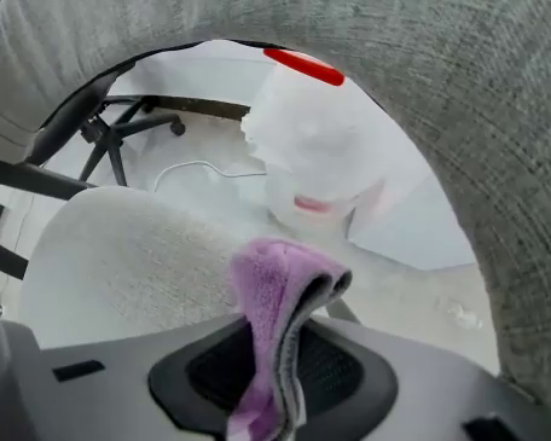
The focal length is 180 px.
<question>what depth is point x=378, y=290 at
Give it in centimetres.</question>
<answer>51.8 cm</answer>
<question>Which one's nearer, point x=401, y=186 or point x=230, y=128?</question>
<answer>point x=401, y=186</answer>
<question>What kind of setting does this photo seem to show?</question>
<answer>It looks like an indoor room with a pale floor and office-style chairs.</answer>
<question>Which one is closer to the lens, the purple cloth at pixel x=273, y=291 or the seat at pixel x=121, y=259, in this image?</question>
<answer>the purple cloth</answer>
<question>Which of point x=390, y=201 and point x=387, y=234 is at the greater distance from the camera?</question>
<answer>point x=387, y=234</answer>
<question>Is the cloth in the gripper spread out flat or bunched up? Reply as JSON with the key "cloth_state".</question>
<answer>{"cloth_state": "bunched up"}</answer>
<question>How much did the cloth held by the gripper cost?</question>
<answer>The photo can't show what the cloth cost, so I can't tell.</answer>
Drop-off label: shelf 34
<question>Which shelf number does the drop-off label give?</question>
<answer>Shelf 34</answer>
